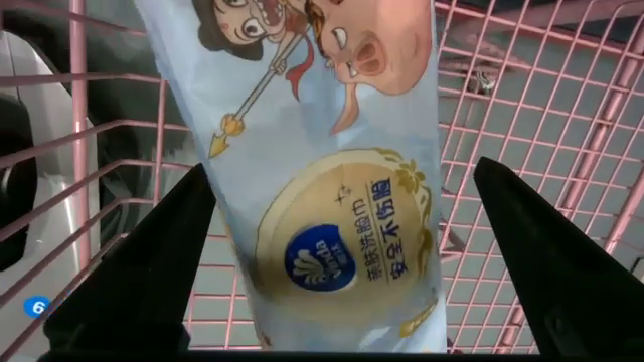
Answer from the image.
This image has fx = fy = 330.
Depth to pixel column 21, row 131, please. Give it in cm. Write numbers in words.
Fifty-five centimetres
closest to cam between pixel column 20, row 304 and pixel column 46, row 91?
Pixel column 46, row 91
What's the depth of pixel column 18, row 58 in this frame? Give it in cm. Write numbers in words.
Fifty-two centimetres
